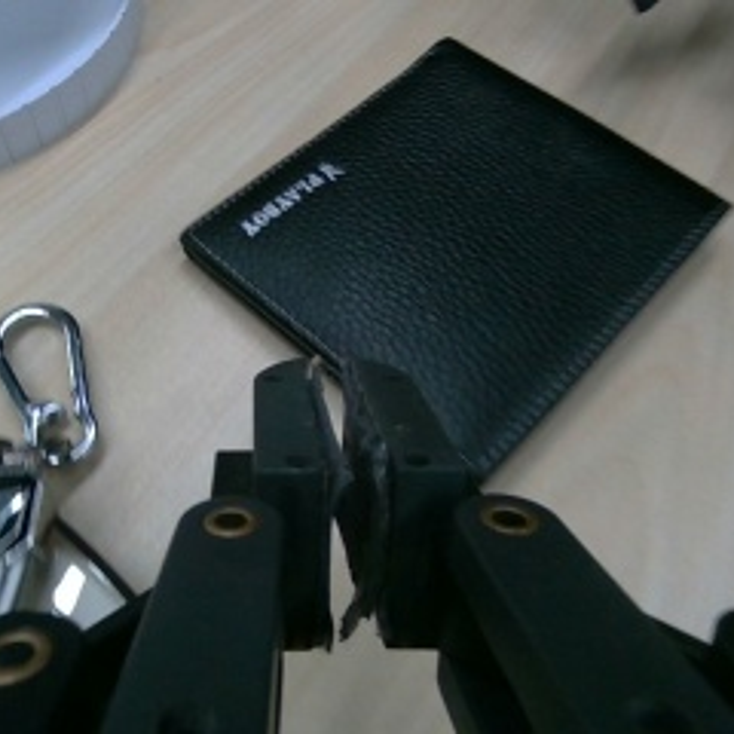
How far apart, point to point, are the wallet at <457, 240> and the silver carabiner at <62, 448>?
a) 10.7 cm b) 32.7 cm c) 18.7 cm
a
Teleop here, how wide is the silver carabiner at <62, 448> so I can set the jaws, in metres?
0.017 m
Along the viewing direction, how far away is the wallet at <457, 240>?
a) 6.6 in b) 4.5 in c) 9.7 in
a
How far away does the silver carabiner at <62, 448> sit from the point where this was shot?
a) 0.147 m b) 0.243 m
a
